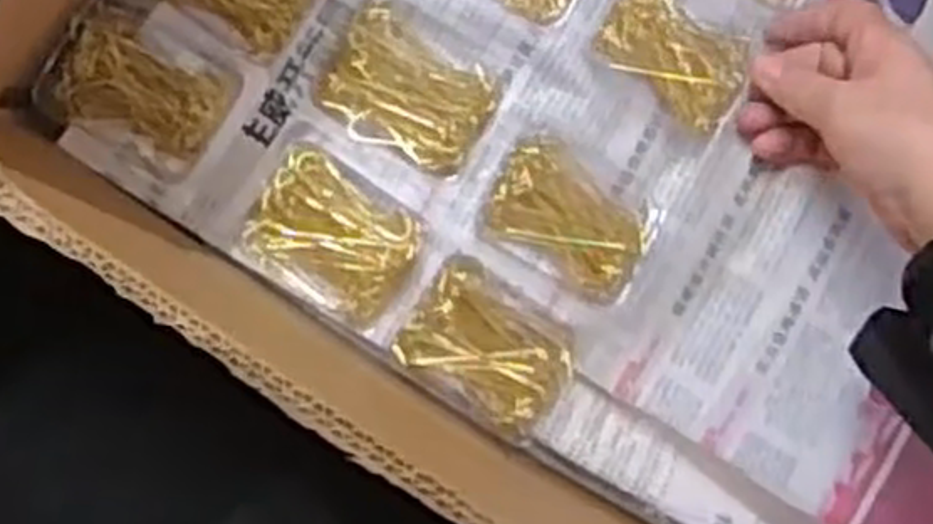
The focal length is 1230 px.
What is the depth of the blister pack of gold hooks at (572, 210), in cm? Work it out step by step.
Edge pixels: (496, 171), (638, 265)
Physical span: about 7.6 cm
Span in the image = sqrt((638 - 496)^2 + (265 - 171)^2) = 170 px
Distance = focal length * physical span / span in the image = 1230 * 7.6 / 170 = 55.0 cm
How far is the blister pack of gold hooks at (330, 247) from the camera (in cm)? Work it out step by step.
Edge pixels: (261, 186), (404, 286)
Physical span: about 7.6 cm
Span in the image = sqrt((404 - 261)^2 + (286 - 186)^2) = 174 px
Distance = focal length * physical span / span in the image = 1230 * 7.6 / 174 = 53.7 cm
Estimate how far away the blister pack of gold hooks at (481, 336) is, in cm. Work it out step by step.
Edge pixels: (413, 304), (556, 404)
Physical span: about 7.6 cm
Span in the image = sqrt((556 - 413)^2 + (404 - 304)^2) = 174 px
Distance = focal length * physical span / span in the image = 1230 * 7.6 / 174 = 53.7 cm
